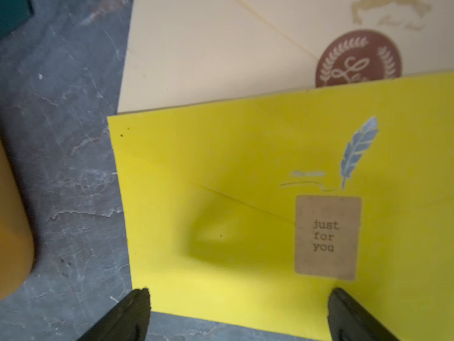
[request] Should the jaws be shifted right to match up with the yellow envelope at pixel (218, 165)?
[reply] no
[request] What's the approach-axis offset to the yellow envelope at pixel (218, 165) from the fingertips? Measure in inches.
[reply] 1.2 in
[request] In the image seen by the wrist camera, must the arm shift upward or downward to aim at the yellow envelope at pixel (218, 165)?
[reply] up
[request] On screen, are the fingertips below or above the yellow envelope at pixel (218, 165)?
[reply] below
